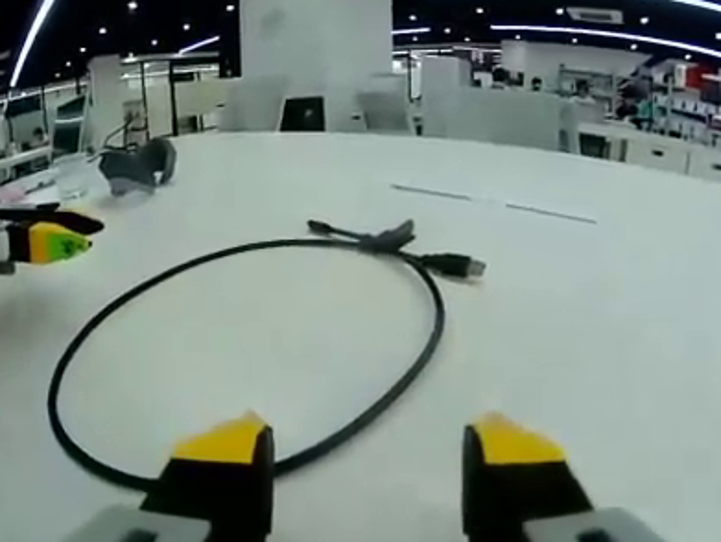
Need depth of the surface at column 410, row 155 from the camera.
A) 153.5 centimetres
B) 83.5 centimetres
B) 83.5 centimetres
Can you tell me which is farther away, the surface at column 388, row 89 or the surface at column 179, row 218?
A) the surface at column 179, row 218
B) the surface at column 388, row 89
B) the surface at column 388, row 89
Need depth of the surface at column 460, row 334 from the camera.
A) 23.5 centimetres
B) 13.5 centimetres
A) 23.5 centimetres
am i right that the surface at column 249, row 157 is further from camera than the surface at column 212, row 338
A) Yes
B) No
A) Yes
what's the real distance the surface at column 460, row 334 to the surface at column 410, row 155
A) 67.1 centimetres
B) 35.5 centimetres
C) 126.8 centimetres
A) 67.1 centimetres
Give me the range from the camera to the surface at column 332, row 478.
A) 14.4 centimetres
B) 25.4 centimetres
A) 14.4 centimetres
